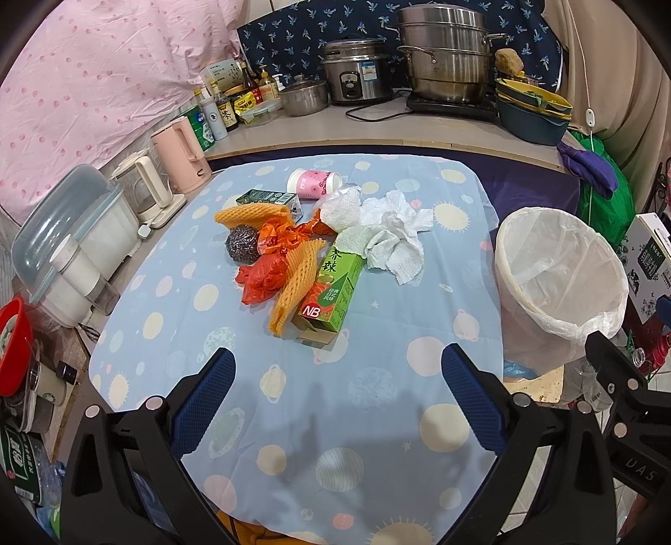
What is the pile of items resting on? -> It is on a table with a light blue, dotted cover.
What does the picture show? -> Two dark gripper arms reach toward a pile of crumpled tissues, cartons and wrappers on a table, with a lined bin to the right and pots and kitchen items around it.
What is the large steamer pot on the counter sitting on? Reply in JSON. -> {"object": "large steamer pot", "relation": "on", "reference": "flat black cooktop"}
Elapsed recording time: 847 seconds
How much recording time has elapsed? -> The elapsed recording time is 847 seconds.
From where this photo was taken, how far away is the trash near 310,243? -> 32.6cm.
